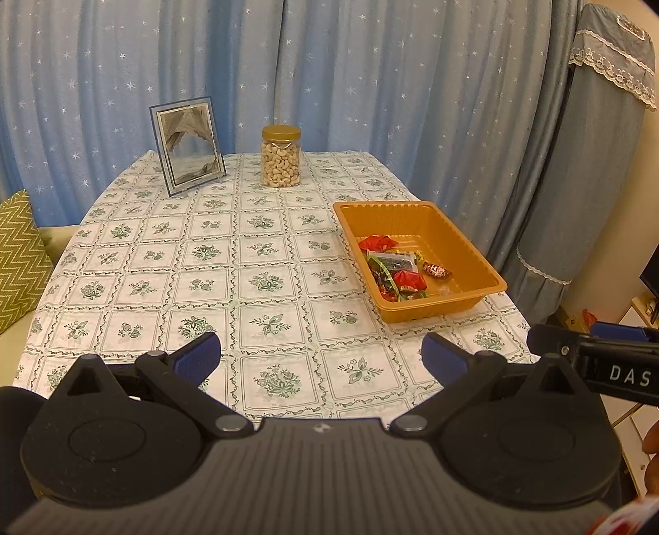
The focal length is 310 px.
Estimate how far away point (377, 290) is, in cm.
37.8
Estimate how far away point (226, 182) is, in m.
0.73
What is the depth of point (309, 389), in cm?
32.8
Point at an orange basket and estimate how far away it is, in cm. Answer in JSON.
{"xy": [417, 225], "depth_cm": 59.8}
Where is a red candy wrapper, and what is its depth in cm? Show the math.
Pixel: (408, 281)
Endpoints: (393, 281), (424, 281)
Apparent span = 424 - 393 = 31 px
Real span ≈ 4.7 cm
Depth = focal length * real span / apparent span = 310 * 4.7 / 31 = 47.0 cm
